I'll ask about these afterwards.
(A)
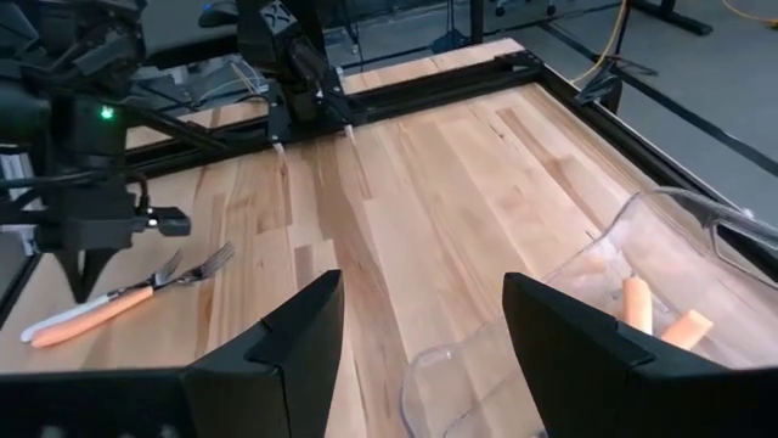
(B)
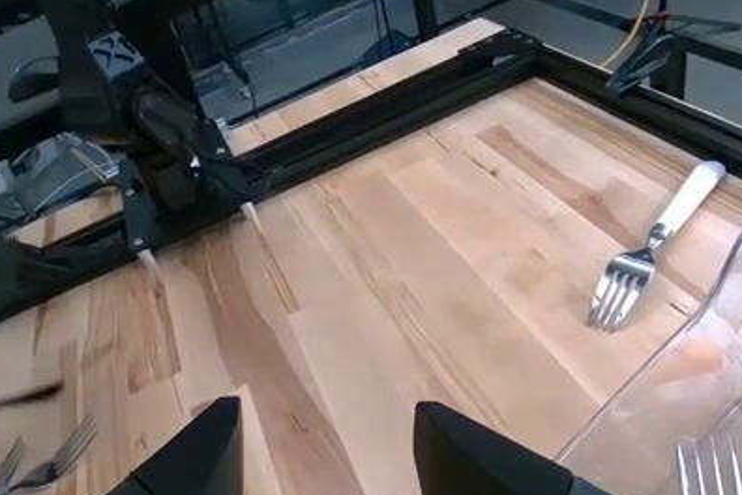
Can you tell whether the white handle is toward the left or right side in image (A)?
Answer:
Left.
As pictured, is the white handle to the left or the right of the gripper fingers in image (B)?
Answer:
Right.
